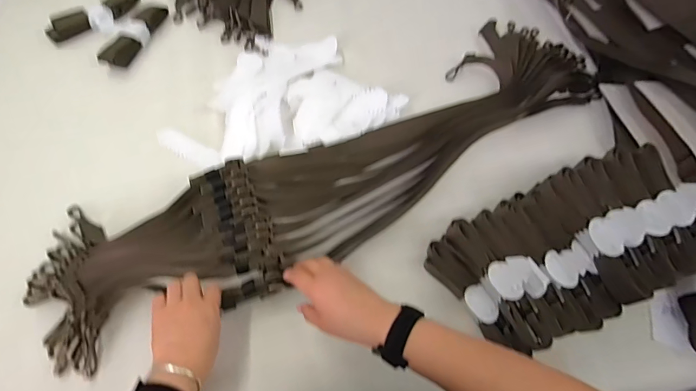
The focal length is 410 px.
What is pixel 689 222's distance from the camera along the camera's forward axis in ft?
1.990

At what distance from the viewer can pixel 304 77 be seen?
2.622 ft

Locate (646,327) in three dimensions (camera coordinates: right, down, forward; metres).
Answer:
(0.446, 0.196, 0.653)

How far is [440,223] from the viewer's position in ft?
2.337

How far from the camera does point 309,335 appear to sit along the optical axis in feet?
1.844

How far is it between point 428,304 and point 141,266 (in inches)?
16.79

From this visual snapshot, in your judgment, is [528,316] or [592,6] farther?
[592,6]

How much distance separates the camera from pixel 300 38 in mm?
909

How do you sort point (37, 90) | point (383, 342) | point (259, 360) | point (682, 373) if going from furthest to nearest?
point (37, 90) > point (682, 373) > point (259, 360) > point (383, 342)

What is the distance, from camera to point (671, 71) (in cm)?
82.7

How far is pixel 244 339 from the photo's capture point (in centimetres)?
56.3

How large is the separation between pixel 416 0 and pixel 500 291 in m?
0.752

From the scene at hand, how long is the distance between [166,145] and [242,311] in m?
0.337

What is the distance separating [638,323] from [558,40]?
643 millimetres

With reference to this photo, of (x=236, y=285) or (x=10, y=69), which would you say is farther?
(x=10, y=69)

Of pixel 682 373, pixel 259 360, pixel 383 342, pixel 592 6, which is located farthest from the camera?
pixel 592 6

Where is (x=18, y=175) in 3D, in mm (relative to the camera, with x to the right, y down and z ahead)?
(-540, -33, 647)

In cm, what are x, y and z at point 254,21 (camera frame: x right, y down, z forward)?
(-20.0, -37.2, 85.9)

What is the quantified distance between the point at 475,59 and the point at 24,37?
0.927 m

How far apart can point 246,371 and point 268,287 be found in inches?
4.32

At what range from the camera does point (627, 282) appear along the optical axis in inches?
22.28

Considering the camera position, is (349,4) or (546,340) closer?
(546,340)

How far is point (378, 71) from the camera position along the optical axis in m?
0.857
